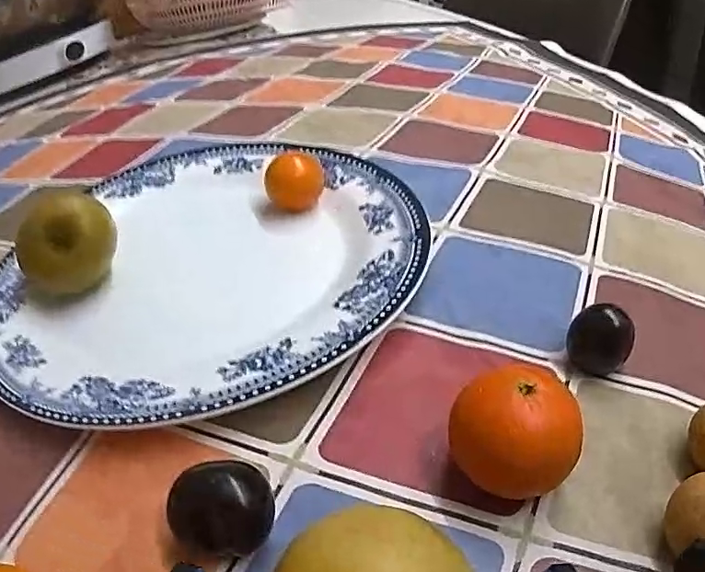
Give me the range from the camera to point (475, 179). Roughly 12.9 in
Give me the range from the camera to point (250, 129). Roughly 16.0 in
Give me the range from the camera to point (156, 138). Roughly 16.2 in
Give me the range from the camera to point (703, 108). Roughly 50.9 in
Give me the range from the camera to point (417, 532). Roughly 4.3 in
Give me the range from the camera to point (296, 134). Roughly 15.4 in
